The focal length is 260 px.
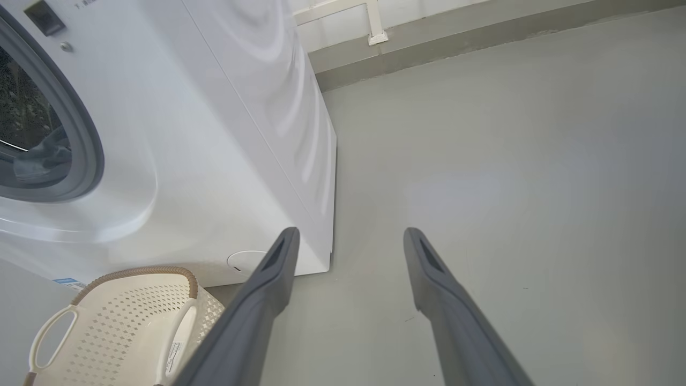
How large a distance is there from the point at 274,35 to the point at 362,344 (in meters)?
0.476

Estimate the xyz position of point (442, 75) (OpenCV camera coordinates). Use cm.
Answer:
(29.9, -34.2, 76.5)

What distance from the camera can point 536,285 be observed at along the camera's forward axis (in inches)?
14.26

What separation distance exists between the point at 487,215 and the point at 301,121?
1.176ft

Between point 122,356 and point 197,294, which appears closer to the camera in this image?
point 197,294

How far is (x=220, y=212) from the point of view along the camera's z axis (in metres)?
0.338

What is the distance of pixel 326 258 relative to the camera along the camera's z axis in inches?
17.68

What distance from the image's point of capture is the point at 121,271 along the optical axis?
0.464 m

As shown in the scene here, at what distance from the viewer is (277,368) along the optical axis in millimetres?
394

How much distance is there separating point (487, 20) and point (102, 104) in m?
0.968

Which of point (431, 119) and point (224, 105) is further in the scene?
point (431, 119)

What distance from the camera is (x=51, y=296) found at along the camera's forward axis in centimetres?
66.6

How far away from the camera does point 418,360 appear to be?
0.347 metres

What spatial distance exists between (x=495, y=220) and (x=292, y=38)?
480mm

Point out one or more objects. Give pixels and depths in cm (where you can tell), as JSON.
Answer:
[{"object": "white post", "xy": [374, 19], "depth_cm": 84.9}, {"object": "white wall", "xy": [429, 11]}, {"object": "darker grey skirting band", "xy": [482, 46]}]

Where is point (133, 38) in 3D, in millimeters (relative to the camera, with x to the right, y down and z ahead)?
(-152, -113, 186)

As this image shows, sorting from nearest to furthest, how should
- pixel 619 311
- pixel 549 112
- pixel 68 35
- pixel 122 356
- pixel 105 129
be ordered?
pixel 68 35
pixel 105 129
pixel 619 311
pixel 122 356
pixel 549 112

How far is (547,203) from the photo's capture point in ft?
1.416
